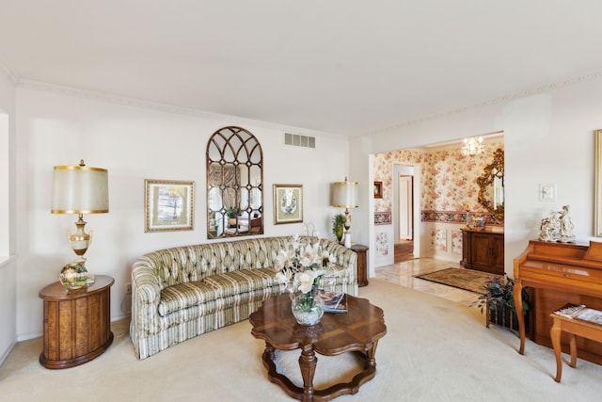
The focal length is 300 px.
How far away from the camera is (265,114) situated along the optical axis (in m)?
4.11

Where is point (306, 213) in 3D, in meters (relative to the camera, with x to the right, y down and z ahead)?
(0.09, 0.20, 5.07)

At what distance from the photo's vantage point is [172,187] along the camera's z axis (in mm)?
3758

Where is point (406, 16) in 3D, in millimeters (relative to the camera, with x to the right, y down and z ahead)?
(679, -1182, 1938)

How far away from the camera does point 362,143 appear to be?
534cm

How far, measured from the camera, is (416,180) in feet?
22.4

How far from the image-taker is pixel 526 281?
8.75 ft

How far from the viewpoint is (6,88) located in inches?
107

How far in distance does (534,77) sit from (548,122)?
1.72 feet

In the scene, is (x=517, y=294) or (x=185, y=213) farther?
(x=185, y=213)

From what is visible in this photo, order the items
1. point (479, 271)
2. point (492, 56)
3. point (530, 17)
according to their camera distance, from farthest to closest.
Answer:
point (479, 271), point (492, 56), point (530, 17)

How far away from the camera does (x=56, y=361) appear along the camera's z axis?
2502 millimetres

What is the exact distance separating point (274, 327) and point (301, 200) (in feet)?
9.37

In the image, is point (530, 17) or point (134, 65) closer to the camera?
point (530, 17)

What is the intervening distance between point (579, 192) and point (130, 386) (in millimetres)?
4261

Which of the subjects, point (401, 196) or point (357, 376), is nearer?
point (357, 376)

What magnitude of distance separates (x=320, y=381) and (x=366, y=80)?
8.83 ft

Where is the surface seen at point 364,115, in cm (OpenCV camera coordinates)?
(88, -118, 418)

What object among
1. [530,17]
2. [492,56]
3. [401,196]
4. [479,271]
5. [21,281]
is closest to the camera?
[530,17]

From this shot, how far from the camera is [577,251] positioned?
264 centimetres

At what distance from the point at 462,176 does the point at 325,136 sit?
330 centimetres

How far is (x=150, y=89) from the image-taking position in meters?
3.19

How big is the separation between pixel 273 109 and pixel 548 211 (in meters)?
3.27
